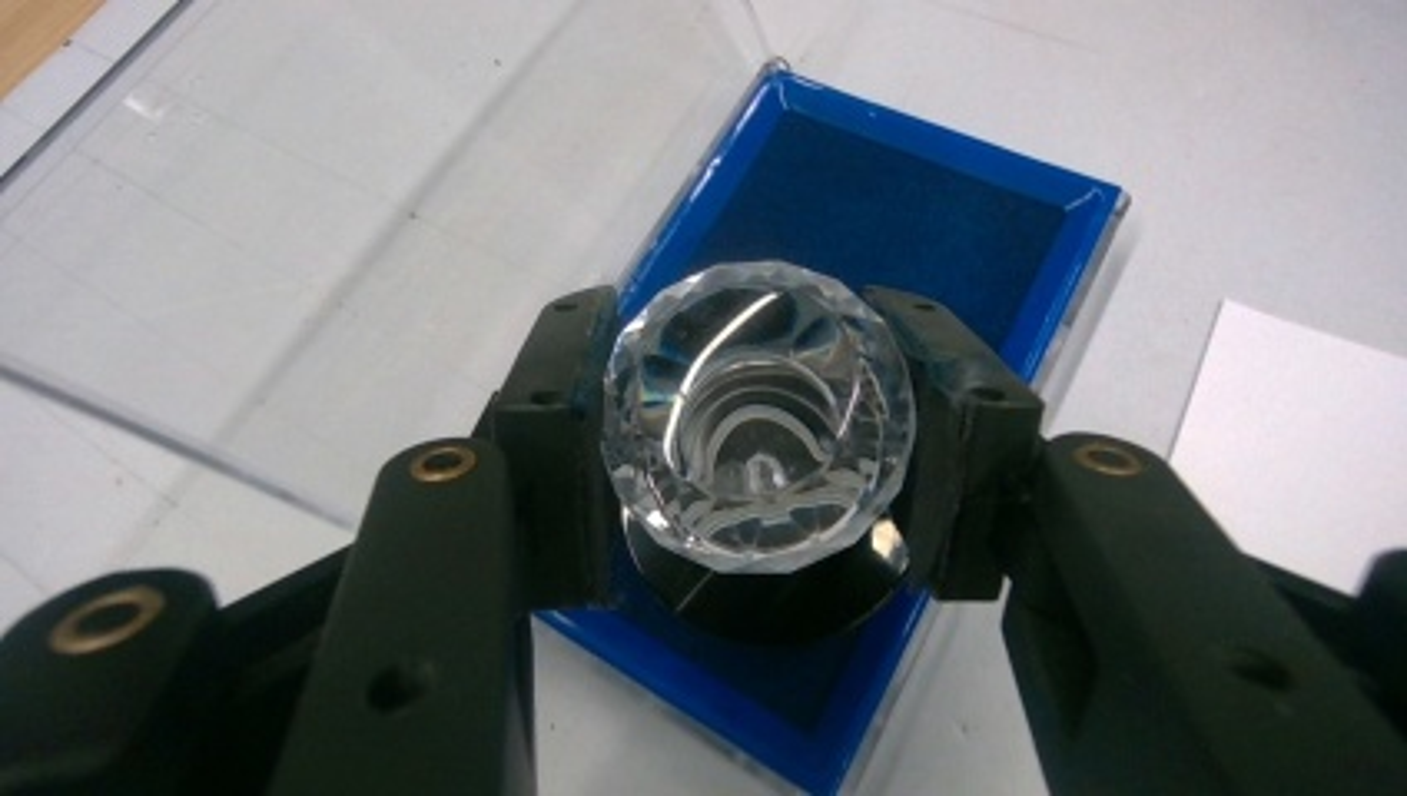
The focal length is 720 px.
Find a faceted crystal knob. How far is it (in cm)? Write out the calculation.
Position in the image: (758, 396)
Edges: (758, 263), (758, 572)
Apparent size = 572 − 263 = 309 px
Actual size ≈ 4.2 cm
Depth = focal length × actual size / apparent size = 720 × 4.2 / 309 = 9.8 cm
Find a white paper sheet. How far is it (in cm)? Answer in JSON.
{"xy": [1292, 439], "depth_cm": 14.1}
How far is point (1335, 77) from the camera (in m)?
0.169
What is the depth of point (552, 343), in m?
0.097
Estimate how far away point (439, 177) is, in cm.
19.2
